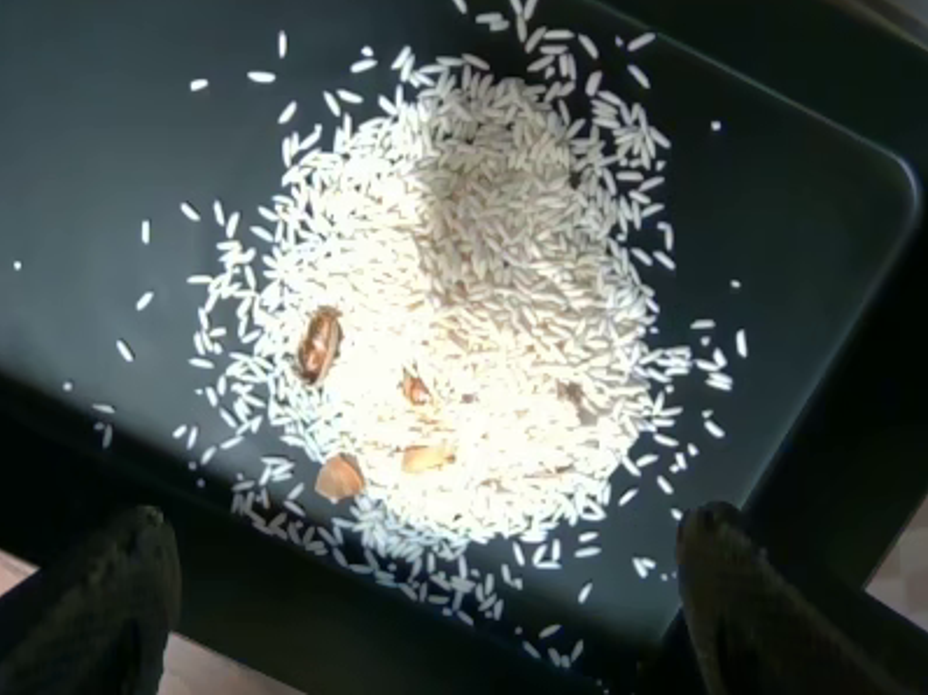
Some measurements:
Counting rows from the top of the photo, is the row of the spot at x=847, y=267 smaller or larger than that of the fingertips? Smaller.
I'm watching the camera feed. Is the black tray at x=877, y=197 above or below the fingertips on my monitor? Above.
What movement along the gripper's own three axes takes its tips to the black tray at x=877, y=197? 0.117 m right, 0.006 m up, 0.111 m forward.
